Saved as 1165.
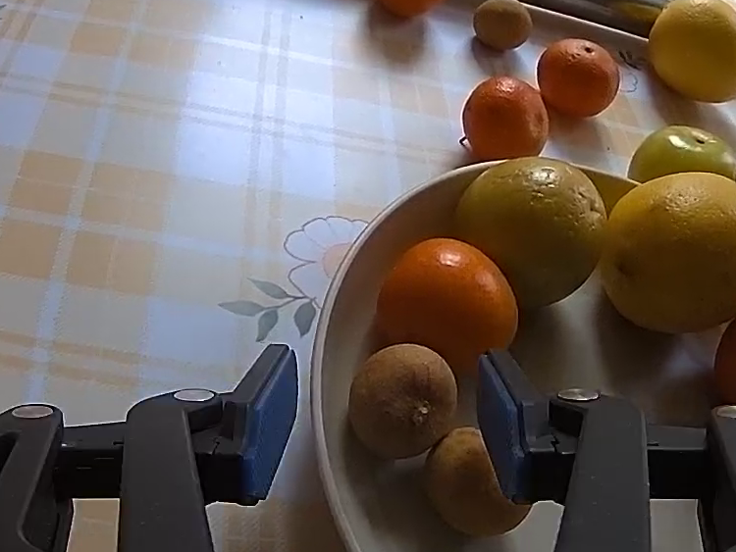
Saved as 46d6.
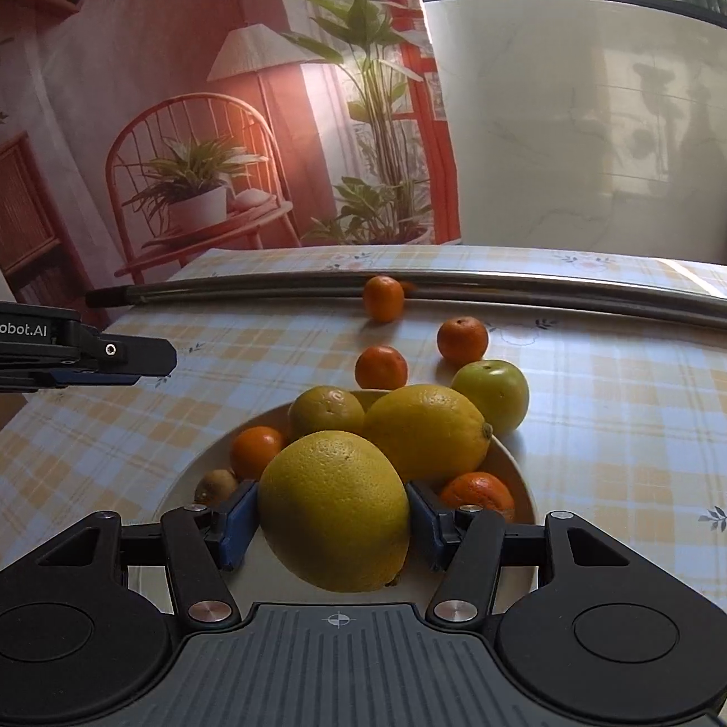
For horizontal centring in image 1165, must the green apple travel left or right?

left

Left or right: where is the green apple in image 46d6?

right

